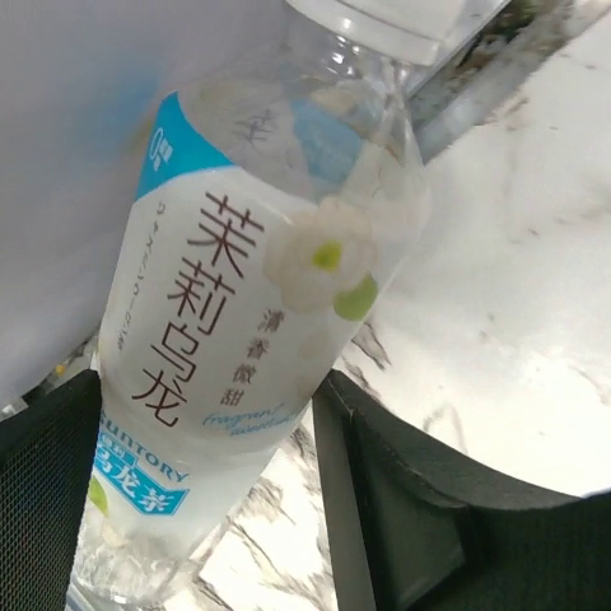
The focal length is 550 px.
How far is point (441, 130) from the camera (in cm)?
14.4
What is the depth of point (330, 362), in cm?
13.2
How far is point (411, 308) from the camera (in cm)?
16.6
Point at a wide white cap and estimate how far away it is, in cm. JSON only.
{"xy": [402, 28], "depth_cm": 11.2}
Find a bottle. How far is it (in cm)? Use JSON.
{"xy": [279, 210], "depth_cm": 10.1}
